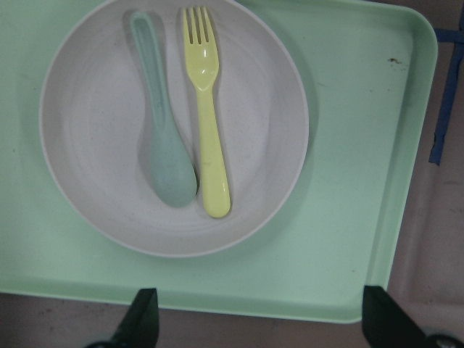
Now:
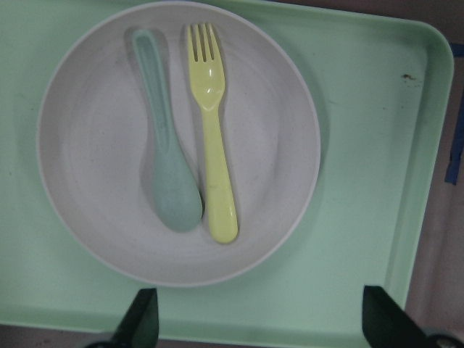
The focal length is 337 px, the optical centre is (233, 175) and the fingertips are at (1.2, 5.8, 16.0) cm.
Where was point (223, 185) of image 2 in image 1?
[217, 162]
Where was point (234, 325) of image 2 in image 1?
[228, 295]
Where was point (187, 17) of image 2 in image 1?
[183, 0]
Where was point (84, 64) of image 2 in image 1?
[84, 45]
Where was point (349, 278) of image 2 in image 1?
[336, 253]
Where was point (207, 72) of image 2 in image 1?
[202, 54]
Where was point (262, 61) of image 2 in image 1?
[254, 43]
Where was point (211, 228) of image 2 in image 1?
[205, 203]
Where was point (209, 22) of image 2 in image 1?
[203, 6]
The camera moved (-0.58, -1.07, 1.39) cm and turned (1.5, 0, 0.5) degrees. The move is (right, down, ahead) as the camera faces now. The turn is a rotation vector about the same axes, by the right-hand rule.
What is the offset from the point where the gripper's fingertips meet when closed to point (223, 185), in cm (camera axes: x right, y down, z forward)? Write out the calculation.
In image 1: (217, 162)
Lens distortion: small
Corrected for the turn = (217, 162) rotated by (-1.5, 0, -0.5) degrees = (217, 171)
Shift in y = 171 - 185 = -14 px
Pixels from centre = 171 - 175 = -4 px
Depth = (focal length × move down - pixels from centre × move ahead) / shift = (337 × (-1.07) - (-4) × 1.39) / (-14) = (-360.59 - (-5.56)) / (-14) = -355.03 / (-14) = 25.4 cm
Right of the camera = (x - centre x) × depth / focal length = (223 - 233) × 25.4 / 337 = -0.8 cm
Down from the camera = (y - centre y) × depth / focal length = (185 - 175) × 25.4 / 337 = 0.8 cm
Offset = (right, down, depth) - fingertips = (-0.8, 0.8, 25.4) - (1.2, 5.8, 16.0) = (-2.0, -5.0, 9.4) cm
If I closed now, would that point be between the fingertips? no
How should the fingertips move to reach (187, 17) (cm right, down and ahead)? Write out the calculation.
In image 1: (183, 0)
Lens distortion: small
Corrected for the turn = (183, 0) rotated by (-1.5, 0, -0.5) degrees = (182, 11)
Shift in y = 11 - 17 = -6 px, too small to triangulate
Estimated depth ≈ 22.9 cm
Right of the camera = (x - centre x) × depth / focal length = (187 - 233) × 22.9 / 337 = -3.1 cm
Down from the camera = (y - centre y) × depth / focal length = (17 - 175) × 22.9 / 337 = -10.7 cm
Offset = (right, down, depth) - fingertips = (-3.1, -10.7, 22.9) - (1.2, 5.8, 16.0) = (-4.3, -16.5, 6.9) cm
If I closed now, would that point be between the fingertips? no
